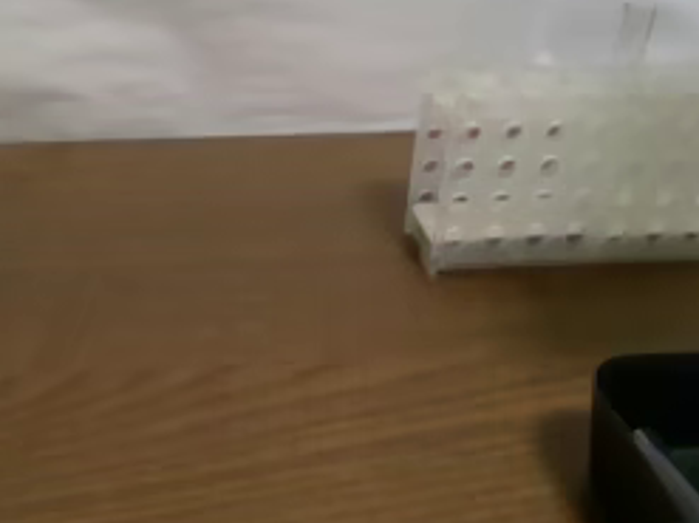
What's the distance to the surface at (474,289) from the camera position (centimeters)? 49.1 centimeters.
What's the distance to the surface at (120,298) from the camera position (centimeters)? 44.9 centimeters.
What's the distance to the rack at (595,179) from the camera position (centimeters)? 49.7 centimeters.
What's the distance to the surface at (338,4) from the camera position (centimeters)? 60.8 centimeters.
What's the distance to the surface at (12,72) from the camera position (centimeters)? 58.1 centimeters.
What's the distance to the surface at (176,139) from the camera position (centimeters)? 62.4 centimeters.
